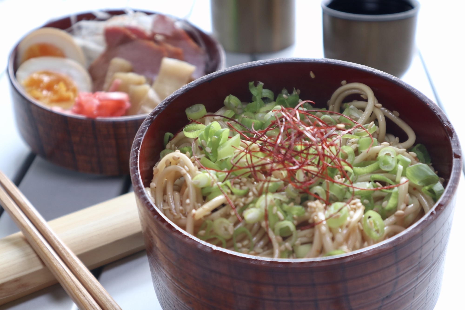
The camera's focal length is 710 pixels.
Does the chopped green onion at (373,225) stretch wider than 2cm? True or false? false
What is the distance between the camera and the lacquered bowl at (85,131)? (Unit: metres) Estimated at 0.366m.
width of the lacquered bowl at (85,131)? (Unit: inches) That'd be about 4.4in.
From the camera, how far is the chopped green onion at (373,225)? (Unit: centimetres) I'd estimate 26.6cm.
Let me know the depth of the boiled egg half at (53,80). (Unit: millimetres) The boiled egg half at (53,80) sits about 420mm away.
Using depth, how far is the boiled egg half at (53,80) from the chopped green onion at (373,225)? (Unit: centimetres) Looks like 23.2cm.
